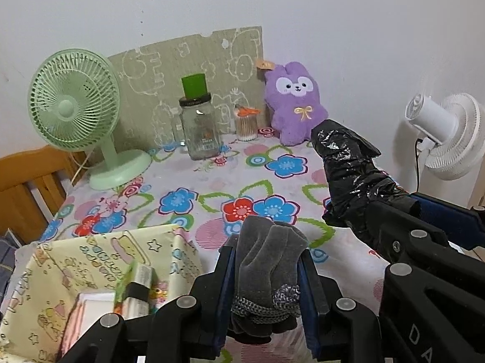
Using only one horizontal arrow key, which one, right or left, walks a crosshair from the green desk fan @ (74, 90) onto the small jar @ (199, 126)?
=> right
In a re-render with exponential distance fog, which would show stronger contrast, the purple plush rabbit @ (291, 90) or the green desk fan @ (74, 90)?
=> the green desk fan
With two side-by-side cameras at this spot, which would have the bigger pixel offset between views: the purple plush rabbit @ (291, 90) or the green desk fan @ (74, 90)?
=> the green desk fan
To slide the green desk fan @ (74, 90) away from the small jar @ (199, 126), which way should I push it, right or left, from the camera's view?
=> left
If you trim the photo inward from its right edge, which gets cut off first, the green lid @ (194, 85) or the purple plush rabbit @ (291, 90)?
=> the purple plush rabbit
